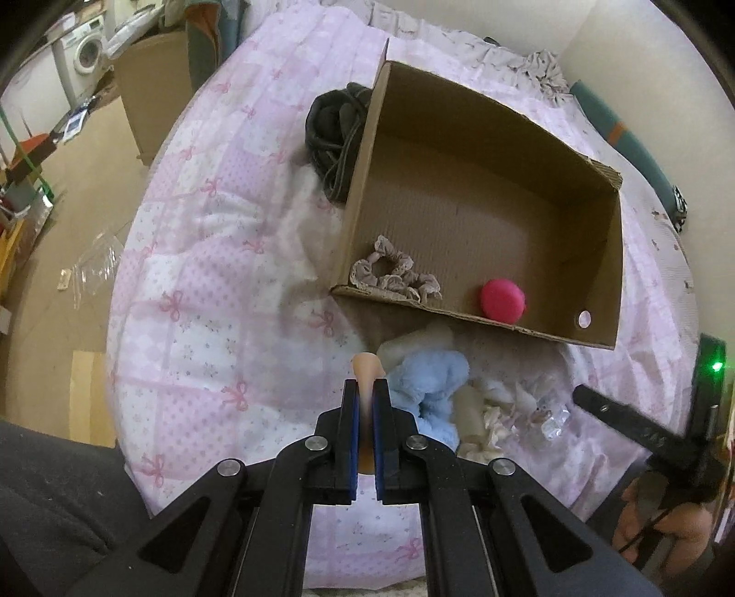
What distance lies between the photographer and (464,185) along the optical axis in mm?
270

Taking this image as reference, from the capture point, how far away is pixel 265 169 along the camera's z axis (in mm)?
263

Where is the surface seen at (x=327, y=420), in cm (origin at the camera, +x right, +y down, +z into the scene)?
(-1.3, 3.8, 9.3)

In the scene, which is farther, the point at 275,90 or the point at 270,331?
the point at 275,90

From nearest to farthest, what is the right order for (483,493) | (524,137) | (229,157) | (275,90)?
(483,493)
(524,137)
(229,157)
(275,90)

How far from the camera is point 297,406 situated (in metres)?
0.197

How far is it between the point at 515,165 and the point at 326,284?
0.238 metres

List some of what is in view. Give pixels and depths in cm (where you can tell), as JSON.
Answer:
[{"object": "pink heart-shaped soft toy", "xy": [501, 299], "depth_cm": 24.6}, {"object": "beige lace scrunchie", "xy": [394, 273]}, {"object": "washing machine", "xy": [85, 55]}, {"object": "cream scrunchie", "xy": [486, 427], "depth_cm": 20.1}, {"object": "cardboard box", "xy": [602, 256], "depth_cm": 22.9}, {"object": "dark grey striped garment", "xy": [335, 133], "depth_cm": 26.9}]

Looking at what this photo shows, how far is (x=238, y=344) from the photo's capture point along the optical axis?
199mm

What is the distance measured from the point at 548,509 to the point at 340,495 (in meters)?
0.054

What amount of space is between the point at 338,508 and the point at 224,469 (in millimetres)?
136

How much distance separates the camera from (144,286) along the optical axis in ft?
0.621

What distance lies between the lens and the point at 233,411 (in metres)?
0.181

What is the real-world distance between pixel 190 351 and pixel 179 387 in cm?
3.0

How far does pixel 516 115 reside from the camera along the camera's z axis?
0.171 meters

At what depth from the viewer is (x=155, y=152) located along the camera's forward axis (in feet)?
2.094

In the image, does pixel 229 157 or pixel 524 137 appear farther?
pixel 229 157

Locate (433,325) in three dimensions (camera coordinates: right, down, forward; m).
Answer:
(0.053, 0.010, 0.211)
